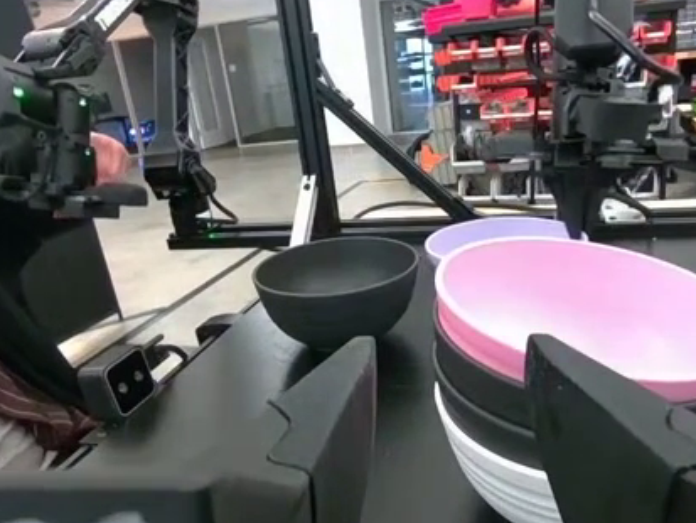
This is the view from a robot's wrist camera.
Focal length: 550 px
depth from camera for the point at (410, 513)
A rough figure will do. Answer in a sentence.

That's 0.3 metres.

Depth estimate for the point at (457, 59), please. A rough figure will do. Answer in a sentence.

The point at (457, 59) sits about 2.3 metres away.

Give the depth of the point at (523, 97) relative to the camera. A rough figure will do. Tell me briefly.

Looks like 2.3 metres.

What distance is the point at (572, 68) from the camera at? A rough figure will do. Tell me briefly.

0.5 metres.

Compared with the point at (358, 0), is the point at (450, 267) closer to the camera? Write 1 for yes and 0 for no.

1

